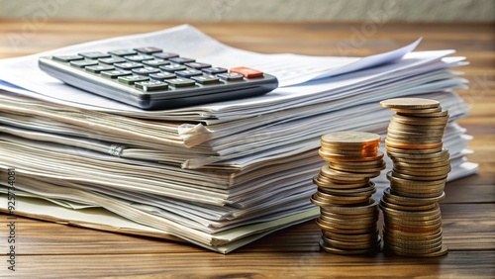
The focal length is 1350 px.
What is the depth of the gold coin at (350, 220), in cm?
55.1
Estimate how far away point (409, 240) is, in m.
0.55
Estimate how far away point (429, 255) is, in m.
0.55
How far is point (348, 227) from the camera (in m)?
0.55
